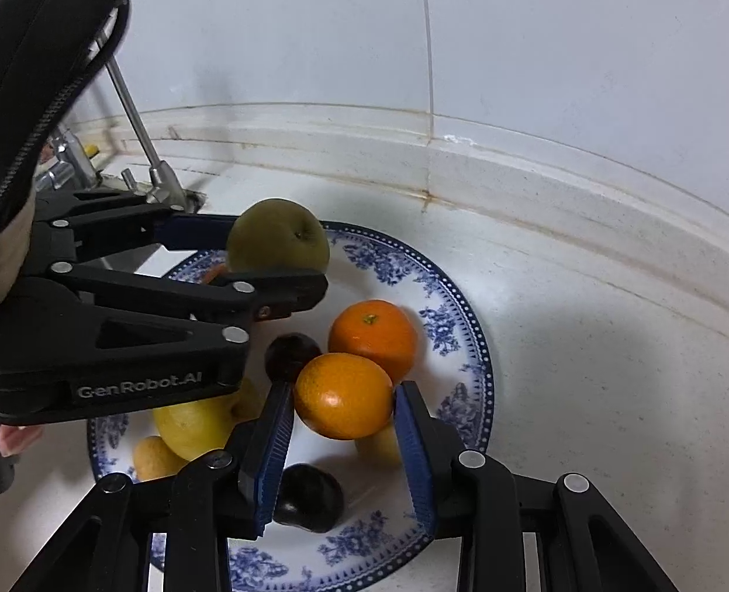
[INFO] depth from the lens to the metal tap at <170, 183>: 0.284 metres
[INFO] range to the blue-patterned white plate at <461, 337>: 0.171 metres
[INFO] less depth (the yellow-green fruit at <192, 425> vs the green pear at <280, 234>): the yellow-green fruit
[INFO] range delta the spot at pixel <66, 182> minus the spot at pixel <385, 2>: 0.200 metres
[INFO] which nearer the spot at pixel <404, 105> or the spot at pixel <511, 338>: the spot at pixel <511, 338>
